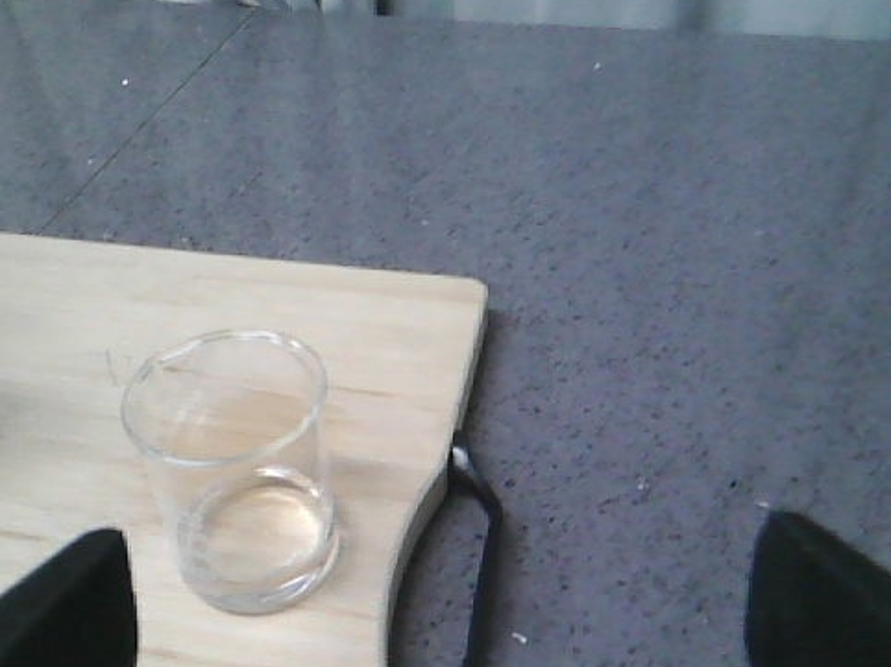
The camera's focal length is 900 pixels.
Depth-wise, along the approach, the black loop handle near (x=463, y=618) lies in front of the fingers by 11.7 cm.
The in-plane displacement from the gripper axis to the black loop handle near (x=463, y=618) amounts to 0.5 cm to the right and 9.6 cm down.
